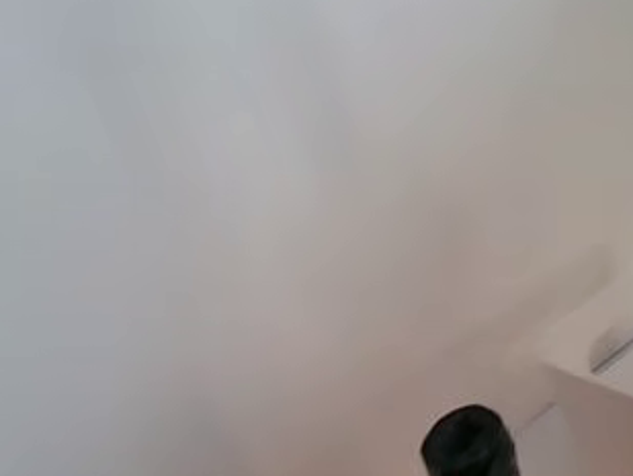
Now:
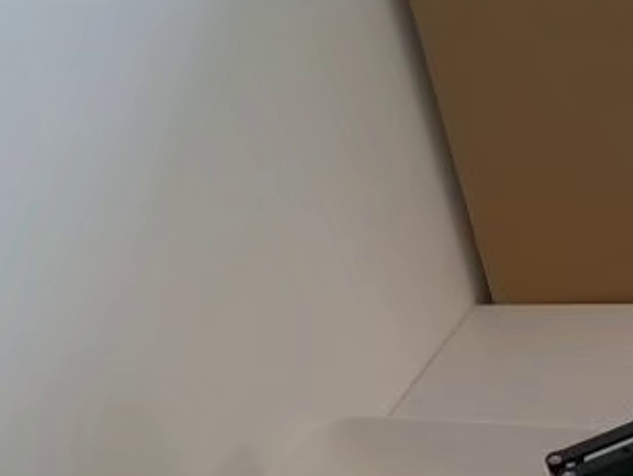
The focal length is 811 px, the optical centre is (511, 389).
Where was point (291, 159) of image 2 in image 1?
out of view
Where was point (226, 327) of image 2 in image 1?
[620, 125]
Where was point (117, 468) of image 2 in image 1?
[506, 226]
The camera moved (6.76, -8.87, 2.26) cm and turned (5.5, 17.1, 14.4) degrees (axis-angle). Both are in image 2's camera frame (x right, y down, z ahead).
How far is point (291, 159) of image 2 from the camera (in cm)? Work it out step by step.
Match in image 1: out of view, so can't triangulate
Depth by eye ≈ 67.2 cm
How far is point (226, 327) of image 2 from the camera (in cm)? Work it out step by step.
Match in image 1: (620, 125)
Lens distortion: small
Without the rotation = (620, 125) rotated by (-5.5, -17.1, -14.4) degrees = (320, 217)
Parallax in y = 217 - 327 = -110 px
Pixels from centre = 217 - 389 = -172 px
Depth = (focal length · move down - pixels from centre · move ahead) / parallax = (811 · (-8.87) - (-172) · 2.26) / (-110) = (-7193.57 - (-388.72)) / (-110) = -6804.85 / (-110) = 61.9 cm
